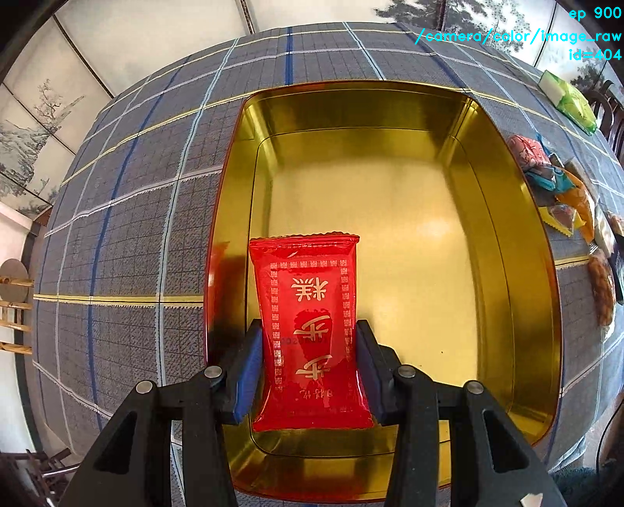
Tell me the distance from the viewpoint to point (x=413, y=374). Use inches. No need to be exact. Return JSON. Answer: {"value_in": 3}
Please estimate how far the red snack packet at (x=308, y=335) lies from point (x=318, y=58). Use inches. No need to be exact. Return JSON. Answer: {"value_in": 13}
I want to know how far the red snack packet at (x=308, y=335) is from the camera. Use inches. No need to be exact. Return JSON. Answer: {"value_in": 4}
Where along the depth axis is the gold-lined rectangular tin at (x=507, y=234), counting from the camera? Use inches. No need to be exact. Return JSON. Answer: {"value_in": 5}
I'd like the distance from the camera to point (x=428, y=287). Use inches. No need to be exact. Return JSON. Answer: {"value_in": 5}
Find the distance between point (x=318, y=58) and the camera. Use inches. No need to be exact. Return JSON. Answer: {"value_in": 9}
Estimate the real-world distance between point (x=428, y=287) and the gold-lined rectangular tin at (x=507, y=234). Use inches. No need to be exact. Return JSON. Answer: {"value_in": 3}
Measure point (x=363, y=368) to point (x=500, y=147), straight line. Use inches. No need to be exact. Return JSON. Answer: {"value_in": 6}
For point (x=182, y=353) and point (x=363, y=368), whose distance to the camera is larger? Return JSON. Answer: {"value": "point (x=182, y=353)"}
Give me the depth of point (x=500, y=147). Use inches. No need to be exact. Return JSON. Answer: {"value_in": 4}
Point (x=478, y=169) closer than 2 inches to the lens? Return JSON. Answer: {"value": false}
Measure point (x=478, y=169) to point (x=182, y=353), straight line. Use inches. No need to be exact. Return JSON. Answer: {"value_in": 10}
